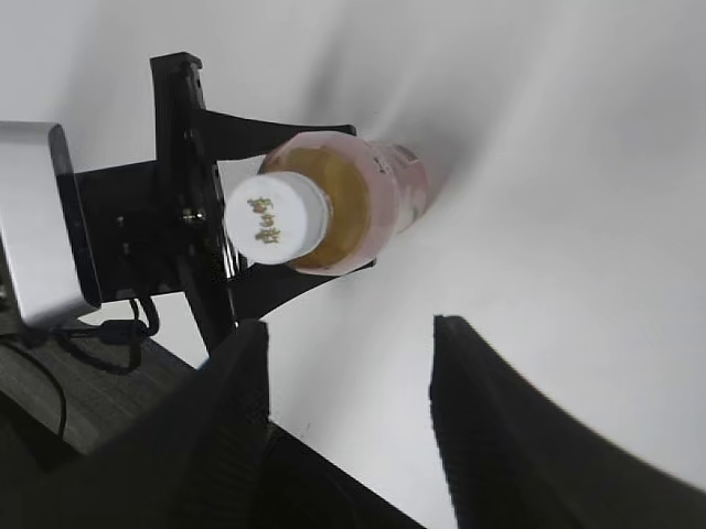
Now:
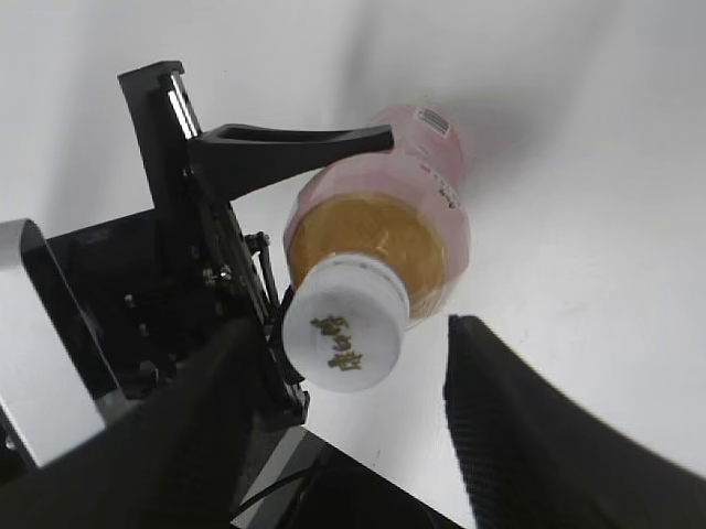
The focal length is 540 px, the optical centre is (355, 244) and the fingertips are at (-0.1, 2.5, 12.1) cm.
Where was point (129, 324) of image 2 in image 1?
[115, 243]
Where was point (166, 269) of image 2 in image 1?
[154, 201]
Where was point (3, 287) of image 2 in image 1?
[30, 157]
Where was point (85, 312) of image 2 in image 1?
[86, 223]
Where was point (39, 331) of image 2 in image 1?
[51, 218]
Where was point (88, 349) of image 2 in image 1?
[85, 256]
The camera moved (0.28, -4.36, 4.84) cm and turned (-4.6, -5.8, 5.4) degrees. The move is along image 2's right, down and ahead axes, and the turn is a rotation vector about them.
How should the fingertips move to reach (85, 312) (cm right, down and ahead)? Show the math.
Match in image 1: (86, 223)
Lens distortion: small
Without the rotation = (86, 223) rotated by (4.6, 5.8, -5.4) degrees = (147, 203)
Disparity in y = 203 - 312 = -109 px
Pixels from centre = 203 - 244 = -41 px
Depth = (focal length × move down - pixels from centre × move ahead) / disparity = (540 × (-4.36) - (-41) × 4.84) / (-109) = (-2354.4 - (-198.44)) / (-109) = -2155.96 / (-109) = 19.8 cm
Right of the camera ≈ -9.7 cm
Down from the camera ≈ 2.5 cm
From the fingertips = (right, down, depth) - fingertips = (-9.7, 2.5, 19.8) - (-0.1, 2.5, 12.1) = (-9.6, 0.0, 7.7) cm
Would closing now pinch that exact spot? no
